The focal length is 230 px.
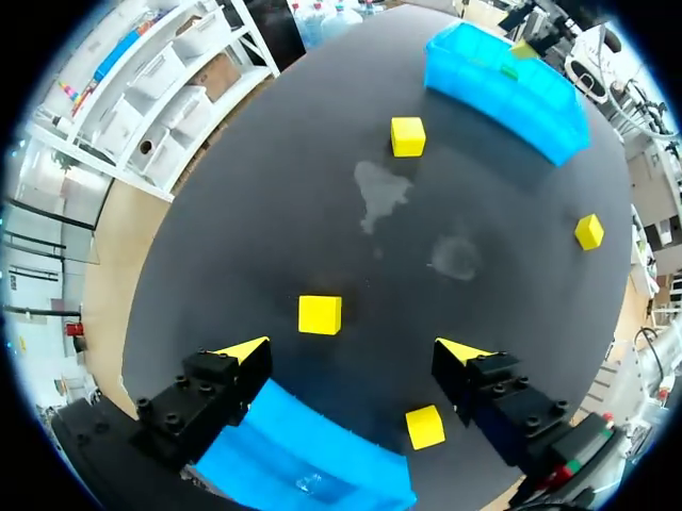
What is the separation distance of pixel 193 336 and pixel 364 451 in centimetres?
23.2

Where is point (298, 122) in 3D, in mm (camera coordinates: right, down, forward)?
(-65, -170, 235)

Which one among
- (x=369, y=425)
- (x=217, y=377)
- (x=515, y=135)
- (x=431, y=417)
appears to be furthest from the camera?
(x=515, y=135)

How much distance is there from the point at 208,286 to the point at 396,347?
0.701 feet

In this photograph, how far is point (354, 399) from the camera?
187mm

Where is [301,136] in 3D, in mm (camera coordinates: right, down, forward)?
(-59, -145, 231)

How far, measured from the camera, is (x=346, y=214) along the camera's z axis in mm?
211

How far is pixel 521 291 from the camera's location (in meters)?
0.18

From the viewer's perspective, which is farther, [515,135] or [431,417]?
[515,135]

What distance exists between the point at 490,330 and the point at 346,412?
0.16 meters

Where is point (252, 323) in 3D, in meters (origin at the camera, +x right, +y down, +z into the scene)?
(-0.102, 0.065, 0.208)

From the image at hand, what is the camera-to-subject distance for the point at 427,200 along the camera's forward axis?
204 mm

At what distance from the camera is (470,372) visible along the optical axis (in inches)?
2.73

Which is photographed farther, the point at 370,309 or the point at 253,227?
the point at 253,227

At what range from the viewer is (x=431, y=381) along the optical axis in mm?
181

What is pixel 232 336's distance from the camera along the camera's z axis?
0.21 m

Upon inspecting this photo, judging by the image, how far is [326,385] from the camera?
192 mm

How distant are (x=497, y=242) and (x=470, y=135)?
5.14 inches

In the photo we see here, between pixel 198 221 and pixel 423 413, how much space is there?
330 millimetres

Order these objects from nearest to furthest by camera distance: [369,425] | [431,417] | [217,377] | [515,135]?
[217,377], [431,417], [369,425], [515,135]

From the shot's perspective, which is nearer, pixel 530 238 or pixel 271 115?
pixel 530 238

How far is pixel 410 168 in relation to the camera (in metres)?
0.21

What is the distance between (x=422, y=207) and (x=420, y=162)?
51 millimetres
